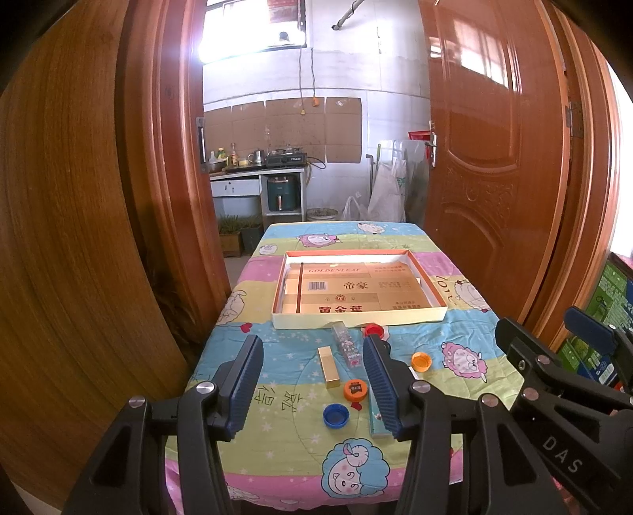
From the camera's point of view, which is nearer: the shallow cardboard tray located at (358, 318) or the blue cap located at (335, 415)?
Going with the blue cap.
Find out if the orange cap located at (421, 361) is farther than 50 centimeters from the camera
No.
